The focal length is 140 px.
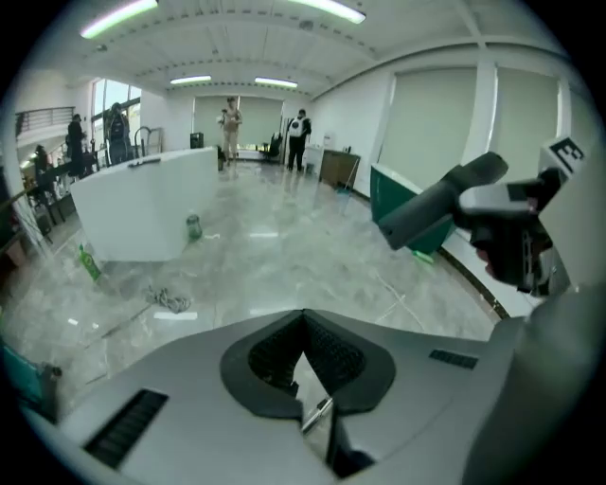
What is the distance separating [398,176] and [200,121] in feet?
23.393

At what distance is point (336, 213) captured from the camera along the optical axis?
6.051ft

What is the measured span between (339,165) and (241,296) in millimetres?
3007

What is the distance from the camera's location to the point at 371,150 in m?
2.499

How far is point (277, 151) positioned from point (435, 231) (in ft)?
19.709

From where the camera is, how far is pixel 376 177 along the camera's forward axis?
62.79 inches

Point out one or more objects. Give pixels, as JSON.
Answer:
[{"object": "black T-shaped plastic floor nozzle", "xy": [437, 202]}]

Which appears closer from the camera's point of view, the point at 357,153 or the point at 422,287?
the point at 422,287

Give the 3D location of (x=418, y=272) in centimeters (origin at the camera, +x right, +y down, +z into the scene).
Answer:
(103.6, 28.3, 106.9)

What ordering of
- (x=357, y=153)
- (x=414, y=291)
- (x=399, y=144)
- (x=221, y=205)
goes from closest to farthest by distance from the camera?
(x=414, y=291)
(x=221, y=205)
(x=399, y=144)
(x=357, y=153)

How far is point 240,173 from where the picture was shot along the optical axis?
3.088m

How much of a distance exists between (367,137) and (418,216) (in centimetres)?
346.4

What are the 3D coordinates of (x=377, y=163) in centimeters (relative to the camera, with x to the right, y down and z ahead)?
(159.7, -165.5, 264.4)

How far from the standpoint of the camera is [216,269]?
2.637ft

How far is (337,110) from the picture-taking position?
328.4 centimetres

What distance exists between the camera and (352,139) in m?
2.960

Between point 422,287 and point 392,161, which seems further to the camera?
point 392,161

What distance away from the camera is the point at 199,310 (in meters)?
0.581
